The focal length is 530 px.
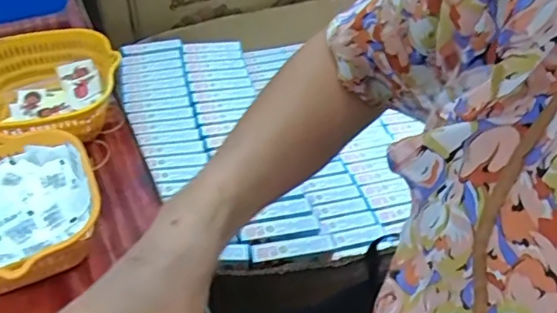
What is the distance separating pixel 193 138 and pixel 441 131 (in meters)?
0.488

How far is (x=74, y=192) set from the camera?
442 millimetres

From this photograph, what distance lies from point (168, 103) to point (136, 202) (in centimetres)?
28.0

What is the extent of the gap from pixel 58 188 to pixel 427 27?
320 mm

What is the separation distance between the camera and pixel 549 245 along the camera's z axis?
204mm

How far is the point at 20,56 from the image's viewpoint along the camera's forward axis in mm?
560

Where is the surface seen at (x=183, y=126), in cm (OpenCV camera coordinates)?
(-12.8, -4.0, 70.6)

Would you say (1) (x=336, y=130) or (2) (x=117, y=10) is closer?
(1) (x=336, y=130)

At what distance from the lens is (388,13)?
34.2 cm

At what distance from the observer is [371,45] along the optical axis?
357mm

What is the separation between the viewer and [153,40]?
830 mm

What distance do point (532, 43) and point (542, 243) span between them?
74 millimetres

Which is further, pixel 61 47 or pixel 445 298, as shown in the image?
pixel 61 47

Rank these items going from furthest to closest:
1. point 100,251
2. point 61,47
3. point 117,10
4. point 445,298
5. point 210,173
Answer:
point 117,10 → point 61,47 → point 100,251 → point 210,173 → point 445,298

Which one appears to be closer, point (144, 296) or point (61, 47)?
point (144, 296)

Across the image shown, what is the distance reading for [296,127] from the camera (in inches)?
14.12

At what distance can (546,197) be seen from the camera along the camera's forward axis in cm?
20.2

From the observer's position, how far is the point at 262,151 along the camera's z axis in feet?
1.094

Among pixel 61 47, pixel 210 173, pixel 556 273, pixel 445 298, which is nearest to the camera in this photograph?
pixel 556 273

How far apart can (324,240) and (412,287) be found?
325 millimetres

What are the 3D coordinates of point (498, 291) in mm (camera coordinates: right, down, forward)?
(90, 56, 224)

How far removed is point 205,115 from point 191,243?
1.493 feet

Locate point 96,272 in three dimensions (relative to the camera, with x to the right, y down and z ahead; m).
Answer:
(-0.151, 0.096, 0.433)
